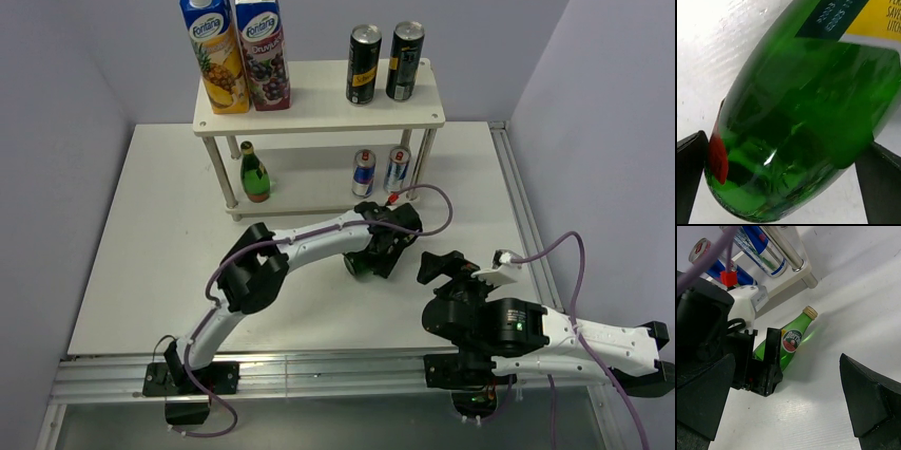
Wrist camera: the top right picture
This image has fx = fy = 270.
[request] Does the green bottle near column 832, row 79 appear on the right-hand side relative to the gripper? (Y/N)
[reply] Y.
